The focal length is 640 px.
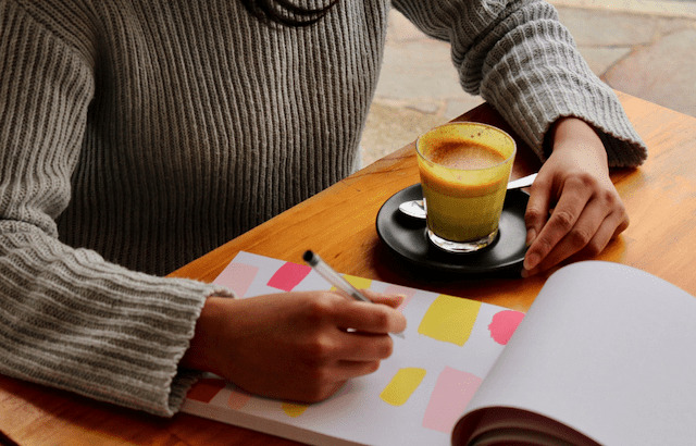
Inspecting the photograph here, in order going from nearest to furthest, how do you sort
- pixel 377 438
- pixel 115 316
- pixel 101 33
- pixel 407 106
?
pixel 377 438
pixel 115 316
pixel 101 33
pixel 407 106

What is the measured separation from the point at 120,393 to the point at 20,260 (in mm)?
186

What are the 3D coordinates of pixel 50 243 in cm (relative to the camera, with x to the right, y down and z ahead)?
(-30, 2, 65)

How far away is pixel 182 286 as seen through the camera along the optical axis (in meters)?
0.59

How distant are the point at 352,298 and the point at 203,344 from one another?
138 mm

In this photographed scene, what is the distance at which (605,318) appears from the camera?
491mm

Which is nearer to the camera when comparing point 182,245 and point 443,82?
point 182,245

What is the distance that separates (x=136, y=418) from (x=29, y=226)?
24 centimetres

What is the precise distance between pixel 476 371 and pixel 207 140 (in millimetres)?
500

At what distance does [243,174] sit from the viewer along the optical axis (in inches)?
36.3

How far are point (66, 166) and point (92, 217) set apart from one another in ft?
0.66

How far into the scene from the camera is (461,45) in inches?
41.3

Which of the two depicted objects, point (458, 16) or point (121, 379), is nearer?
point (121, 379)

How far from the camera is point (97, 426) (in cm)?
53

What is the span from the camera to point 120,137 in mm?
871

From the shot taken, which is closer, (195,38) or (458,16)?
(195,38)

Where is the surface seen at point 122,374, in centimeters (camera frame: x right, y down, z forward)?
(-19, 13, 55)

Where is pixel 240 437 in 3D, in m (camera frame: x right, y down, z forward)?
(-0.09, 0.17, 0.52)

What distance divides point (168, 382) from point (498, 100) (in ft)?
2.12

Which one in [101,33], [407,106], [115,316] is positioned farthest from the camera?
[407,106]

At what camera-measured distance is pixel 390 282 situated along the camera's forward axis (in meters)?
0.68

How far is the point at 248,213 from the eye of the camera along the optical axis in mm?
971

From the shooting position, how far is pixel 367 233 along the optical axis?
0.75 meters
